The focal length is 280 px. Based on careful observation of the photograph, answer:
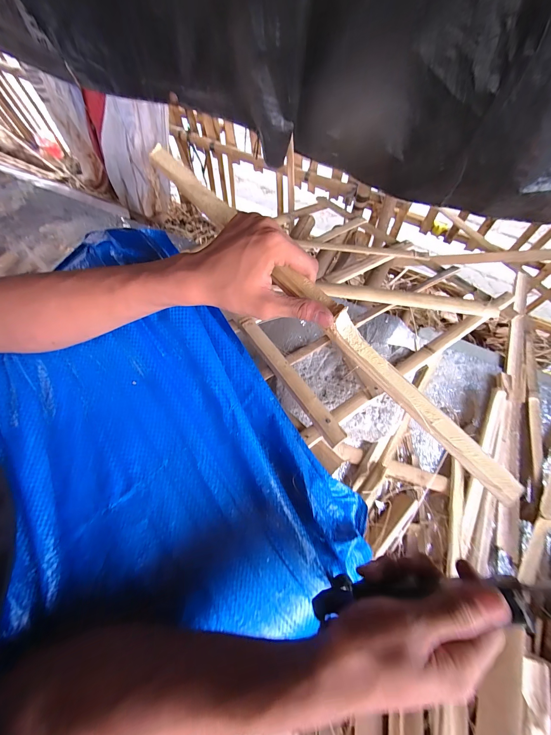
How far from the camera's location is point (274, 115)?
70.1 cm

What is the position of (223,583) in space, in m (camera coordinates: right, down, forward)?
(-0.053, 0.217, 0.281)

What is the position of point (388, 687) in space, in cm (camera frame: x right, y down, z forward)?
(7.1, 20.1, 17.5)

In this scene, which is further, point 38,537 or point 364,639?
point 38,537

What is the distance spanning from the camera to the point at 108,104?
0.900 meters

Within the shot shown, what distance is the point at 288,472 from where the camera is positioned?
0.320 metres

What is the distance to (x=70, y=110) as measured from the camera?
1.025 meters

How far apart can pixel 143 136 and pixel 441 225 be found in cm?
111.7

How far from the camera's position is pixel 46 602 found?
0.904ft

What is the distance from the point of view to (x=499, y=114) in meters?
0.505

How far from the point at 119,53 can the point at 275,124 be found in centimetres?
52.2

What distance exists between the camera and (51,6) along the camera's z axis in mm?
666

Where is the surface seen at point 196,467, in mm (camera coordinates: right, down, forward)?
(-85, 108, 300)

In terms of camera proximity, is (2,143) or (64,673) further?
(2,143)

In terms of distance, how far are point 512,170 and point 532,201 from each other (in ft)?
0.416

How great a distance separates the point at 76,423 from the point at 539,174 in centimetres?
96.9

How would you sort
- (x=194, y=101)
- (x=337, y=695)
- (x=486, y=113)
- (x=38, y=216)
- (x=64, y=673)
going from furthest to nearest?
1. (x=194, y=101)
2. (x=38, y=216)
3. (x=486, y=113)
4. (x=64, y=673)
5. (x=337, y=695)

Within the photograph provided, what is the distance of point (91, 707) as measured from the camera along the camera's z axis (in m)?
0.206

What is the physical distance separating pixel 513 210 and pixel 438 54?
0.383 metres

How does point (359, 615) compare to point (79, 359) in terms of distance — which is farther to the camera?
point (79, 359)

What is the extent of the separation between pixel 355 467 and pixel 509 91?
27.31 inches

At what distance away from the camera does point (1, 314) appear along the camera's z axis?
26.8 centimetres

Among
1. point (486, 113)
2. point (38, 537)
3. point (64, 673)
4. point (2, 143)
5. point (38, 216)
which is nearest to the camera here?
point (64, 673)
